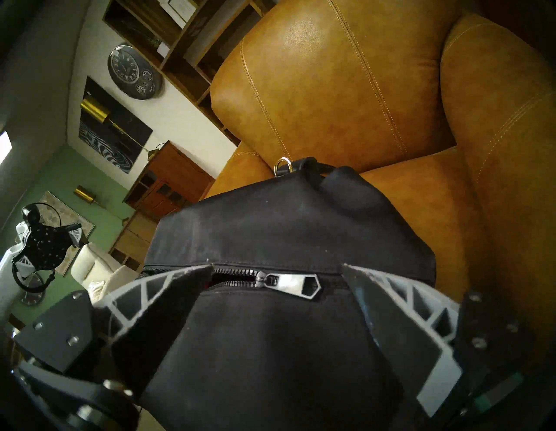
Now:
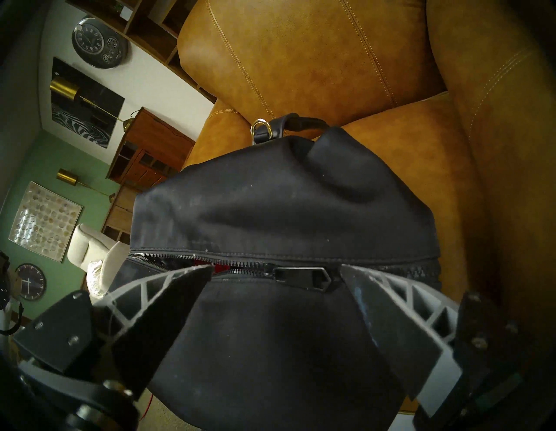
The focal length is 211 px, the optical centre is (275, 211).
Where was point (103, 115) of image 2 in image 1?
[130, 142]
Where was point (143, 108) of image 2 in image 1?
[168, 141]
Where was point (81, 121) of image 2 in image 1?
[107, 144]
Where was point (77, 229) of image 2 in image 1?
[86, 246]
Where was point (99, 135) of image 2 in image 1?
[123, 160]
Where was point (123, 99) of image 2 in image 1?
[151, 130]
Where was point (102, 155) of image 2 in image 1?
[122, 179]
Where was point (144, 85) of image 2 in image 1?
[173, 121]
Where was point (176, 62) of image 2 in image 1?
[206, 103]
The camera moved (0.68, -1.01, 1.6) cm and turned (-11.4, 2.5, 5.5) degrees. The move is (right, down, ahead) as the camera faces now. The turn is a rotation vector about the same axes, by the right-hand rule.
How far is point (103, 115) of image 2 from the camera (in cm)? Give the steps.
Same point in image 1: (130, 142)
Lens distortion: too large to triangulate
Estimated depth ≈ 233.0 cm
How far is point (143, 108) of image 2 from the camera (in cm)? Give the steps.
Same point in image 1: (168, 141)
Lens distortion: too large to triangulate
Estimated depth ≈ 215.3 cm
